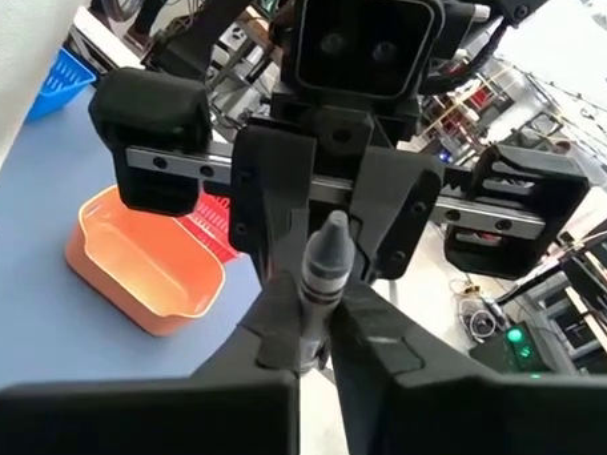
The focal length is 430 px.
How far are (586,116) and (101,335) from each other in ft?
15.411

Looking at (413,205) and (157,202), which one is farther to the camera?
(157,202)

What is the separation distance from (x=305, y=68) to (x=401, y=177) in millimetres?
56

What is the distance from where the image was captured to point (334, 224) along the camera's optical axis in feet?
0.265

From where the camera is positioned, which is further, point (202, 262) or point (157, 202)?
point (202, 262)

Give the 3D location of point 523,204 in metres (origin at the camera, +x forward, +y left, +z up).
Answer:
(0.184, -0.089, 0.009)

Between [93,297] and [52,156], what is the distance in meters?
0.196

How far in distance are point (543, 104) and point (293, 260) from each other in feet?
15.550

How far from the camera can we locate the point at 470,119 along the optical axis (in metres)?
4.276

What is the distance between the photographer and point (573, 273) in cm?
357.8

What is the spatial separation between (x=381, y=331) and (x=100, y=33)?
78.6 cm

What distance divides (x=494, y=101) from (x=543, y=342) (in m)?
2.239

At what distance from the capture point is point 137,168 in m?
0.186

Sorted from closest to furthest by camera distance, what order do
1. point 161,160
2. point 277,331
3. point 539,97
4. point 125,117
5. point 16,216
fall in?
point 277,331 → point 125,117 → point 161,160 → point 16,216 → point 539,97

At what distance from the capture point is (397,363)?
2.59 inches

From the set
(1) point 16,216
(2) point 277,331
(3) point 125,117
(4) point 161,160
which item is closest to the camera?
(2) point 277,331

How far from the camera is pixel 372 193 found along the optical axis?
0.162 meters

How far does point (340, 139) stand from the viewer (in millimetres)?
179

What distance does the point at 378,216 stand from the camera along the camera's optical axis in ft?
0.526

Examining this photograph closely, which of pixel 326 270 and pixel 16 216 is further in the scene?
pixel 16 216

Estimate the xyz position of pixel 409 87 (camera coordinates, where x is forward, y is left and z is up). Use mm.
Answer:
(175, -41, 55)

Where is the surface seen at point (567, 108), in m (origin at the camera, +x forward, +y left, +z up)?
(4.129, -2.376, 1.077)

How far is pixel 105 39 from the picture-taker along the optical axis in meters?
0.695
